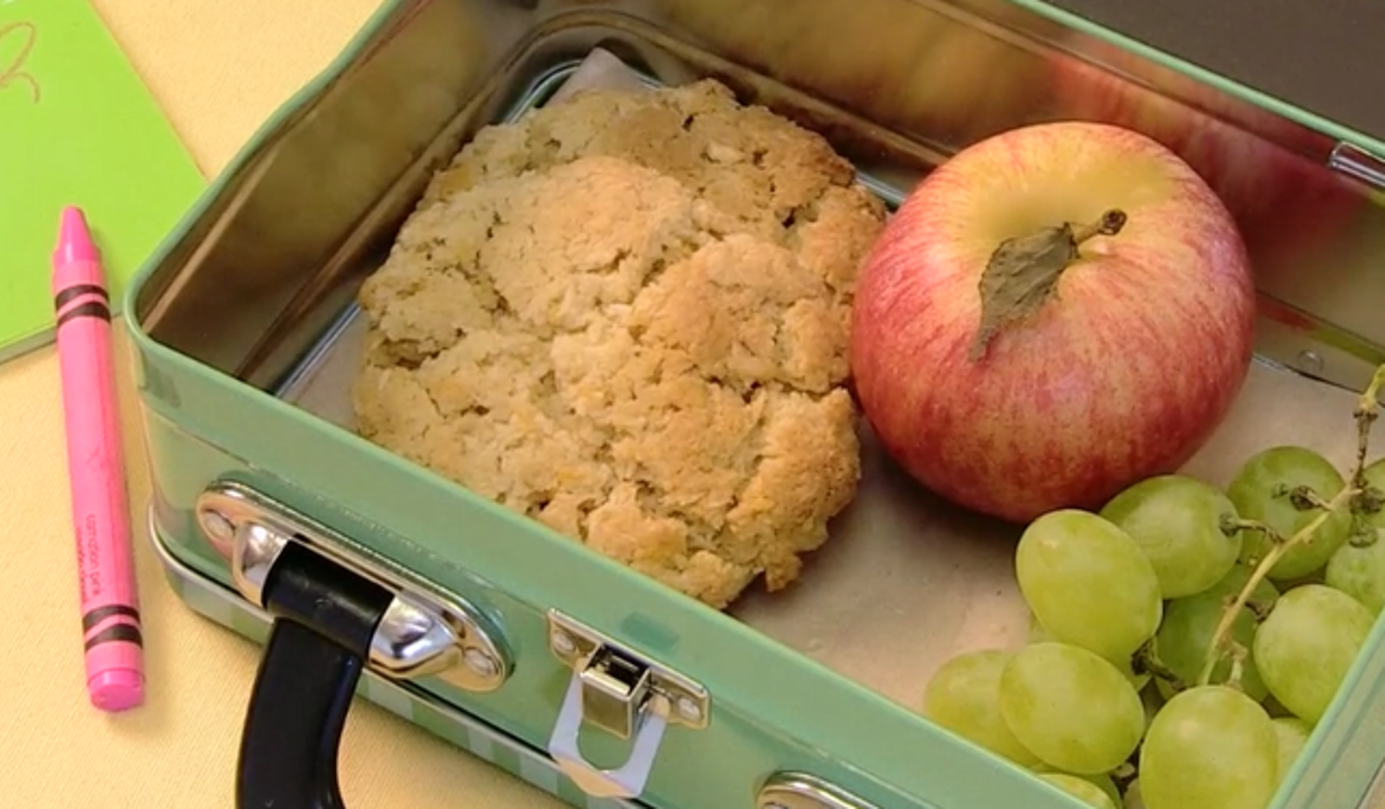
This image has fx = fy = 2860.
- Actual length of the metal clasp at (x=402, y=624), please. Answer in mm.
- 57 millimeters.
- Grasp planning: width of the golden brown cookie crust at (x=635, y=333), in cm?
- 8.9 centimeters.
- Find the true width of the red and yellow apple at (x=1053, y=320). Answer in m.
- 0.070 meters.
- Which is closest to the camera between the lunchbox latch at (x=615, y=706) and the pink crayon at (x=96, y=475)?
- The lunchbox latch.
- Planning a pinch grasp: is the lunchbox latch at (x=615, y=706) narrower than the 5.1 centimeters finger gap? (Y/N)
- Y.
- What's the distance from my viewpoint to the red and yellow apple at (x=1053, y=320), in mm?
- 474 millimeters.
